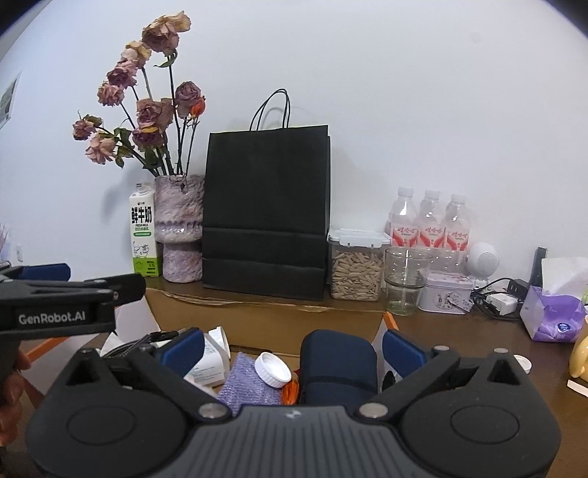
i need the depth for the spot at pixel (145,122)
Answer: Estimated at 0.406 metres.
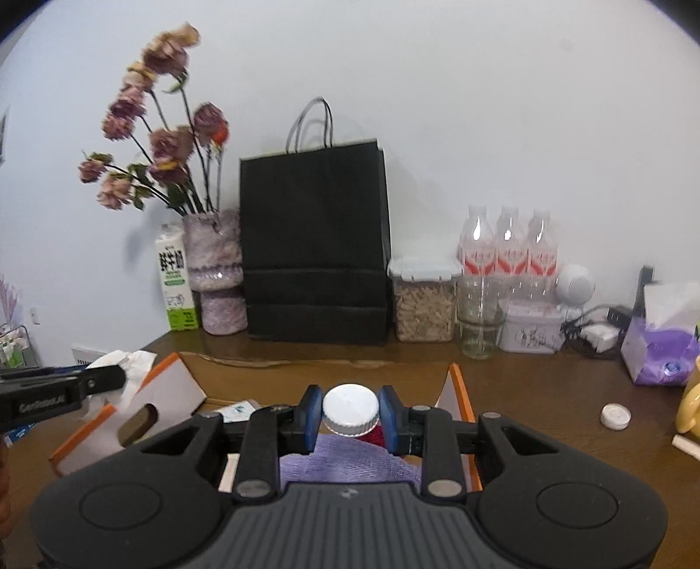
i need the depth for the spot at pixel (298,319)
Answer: Estimated at 0.555 metres.
